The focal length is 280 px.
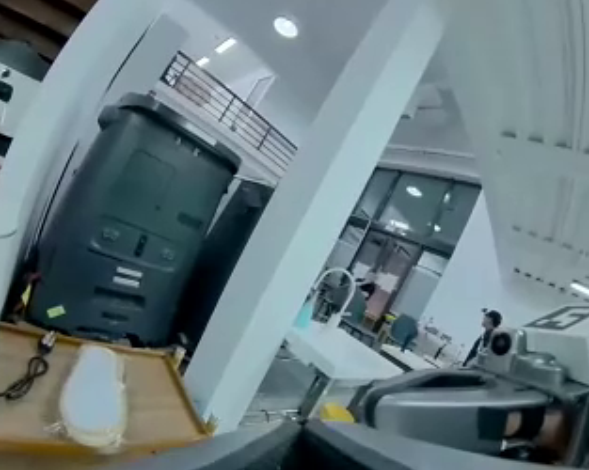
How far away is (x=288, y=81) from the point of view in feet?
18.993

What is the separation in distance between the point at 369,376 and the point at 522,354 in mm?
1069

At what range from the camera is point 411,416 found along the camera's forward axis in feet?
0.396

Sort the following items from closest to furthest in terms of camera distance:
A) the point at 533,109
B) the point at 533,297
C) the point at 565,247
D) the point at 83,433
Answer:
the point at 83,433
the point at 533,109
the point at 565,247
the point at 533,297

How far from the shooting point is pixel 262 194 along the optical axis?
144.6 cm

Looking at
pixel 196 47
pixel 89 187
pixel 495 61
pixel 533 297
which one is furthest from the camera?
pixel 196 47

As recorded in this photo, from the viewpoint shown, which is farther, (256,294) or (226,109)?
(226,109)

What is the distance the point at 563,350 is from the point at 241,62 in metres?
6.430

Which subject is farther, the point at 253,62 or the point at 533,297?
the point at 253,62

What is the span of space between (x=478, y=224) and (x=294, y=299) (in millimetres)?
5928

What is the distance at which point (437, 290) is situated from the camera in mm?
5441

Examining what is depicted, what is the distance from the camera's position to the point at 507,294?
4.586 m

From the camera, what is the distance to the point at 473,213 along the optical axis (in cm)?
566.0

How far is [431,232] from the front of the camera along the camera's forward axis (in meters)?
6.319

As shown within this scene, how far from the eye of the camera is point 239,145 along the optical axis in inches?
235.16

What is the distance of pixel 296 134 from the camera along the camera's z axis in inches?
260.27

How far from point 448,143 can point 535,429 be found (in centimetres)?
665.7

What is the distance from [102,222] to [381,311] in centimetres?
598.5

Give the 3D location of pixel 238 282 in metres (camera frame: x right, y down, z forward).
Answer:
(-0.222, 0.183, 1.081)

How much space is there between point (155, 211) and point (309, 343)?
767 millimetres

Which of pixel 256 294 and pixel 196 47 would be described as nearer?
pixel 256 294

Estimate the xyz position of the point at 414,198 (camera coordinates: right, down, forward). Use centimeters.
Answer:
(298.8, -98.3, 683.2)

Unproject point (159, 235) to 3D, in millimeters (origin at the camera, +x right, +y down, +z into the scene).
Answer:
(-513, -8, 1029)
